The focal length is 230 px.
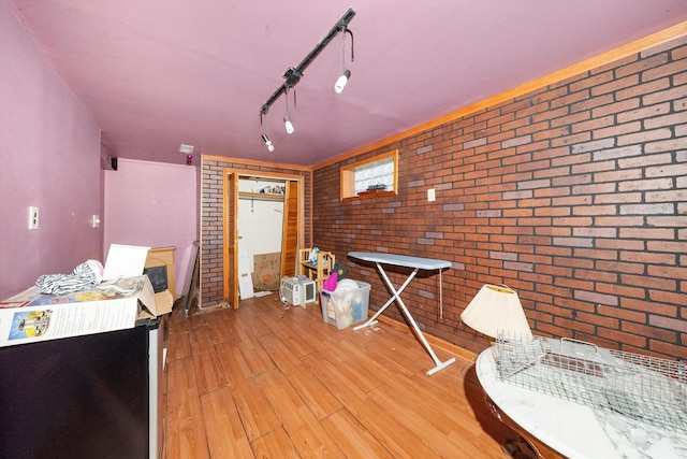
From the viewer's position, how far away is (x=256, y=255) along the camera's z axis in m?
4.62

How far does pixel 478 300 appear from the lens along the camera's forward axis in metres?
1.37

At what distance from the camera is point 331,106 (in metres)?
2.17

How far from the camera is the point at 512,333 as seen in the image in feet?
4.02

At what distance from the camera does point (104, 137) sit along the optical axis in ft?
9.06

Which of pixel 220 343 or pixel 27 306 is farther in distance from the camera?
pixel 220 343

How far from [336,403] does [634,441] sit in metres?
1.53

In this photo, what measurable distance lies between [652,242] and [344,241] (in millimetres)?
3040

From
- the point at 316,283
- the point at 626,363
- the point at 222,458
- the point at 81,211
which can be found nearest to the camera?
the point at 626,363

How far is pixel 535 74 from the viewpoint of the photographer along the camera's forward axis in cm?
174

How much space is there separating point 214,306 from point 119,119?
2673 millimetres

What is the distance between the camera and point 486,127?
2.12 m

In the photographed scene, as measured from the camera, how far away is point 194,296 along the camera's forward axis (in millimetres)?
3850

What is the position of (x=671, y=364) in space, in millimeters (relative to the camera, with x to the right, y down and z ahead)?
(1588, 655, 1129)

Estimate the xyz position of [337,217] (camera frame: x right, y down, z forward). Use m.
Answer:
(-0.10, -0.20, 3.96)

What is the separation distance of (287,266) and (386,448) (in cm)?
340

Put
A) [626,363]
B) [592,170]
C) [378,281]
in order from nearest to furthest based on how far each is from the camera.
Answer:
1. [626,363]
2. [592,170]
3. [378,281]

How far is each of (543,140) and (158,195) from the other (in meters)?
5.14

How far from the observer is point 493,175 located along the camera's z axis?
208cm

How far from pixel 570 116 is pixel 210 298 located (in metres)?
4.70

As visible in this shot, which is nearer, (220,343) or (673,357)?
(673,357)

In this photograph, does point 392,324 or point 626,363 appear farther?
point 392,324

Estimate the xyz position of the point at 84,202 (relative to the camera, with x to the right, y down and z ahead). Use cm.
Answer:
(-230, -24, 207)
